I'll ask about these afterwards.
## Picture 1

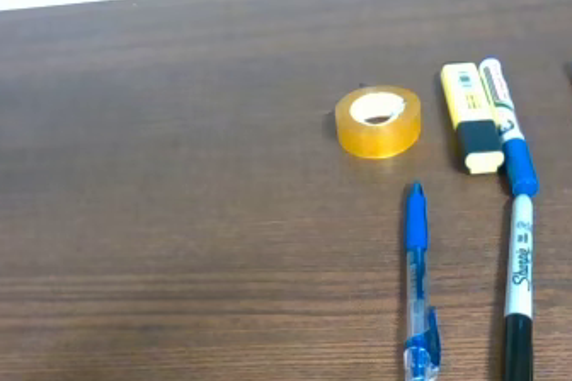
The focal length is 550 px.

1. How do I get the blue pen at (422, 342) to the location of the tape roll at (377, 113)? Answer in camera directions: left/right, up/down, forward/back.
left 1.4 cm / up 13.3 cm / forward 10.9 cm
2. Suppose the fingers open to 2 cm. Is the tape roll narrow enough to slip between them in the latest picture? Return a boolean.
false
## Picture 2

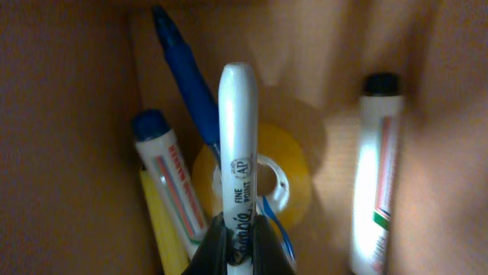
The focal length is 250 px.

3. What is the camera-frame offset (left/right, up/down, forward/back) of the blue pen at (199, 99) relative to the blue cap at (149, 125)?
right 1.8 cm / up 1.2 cm / forward 1.0 cm
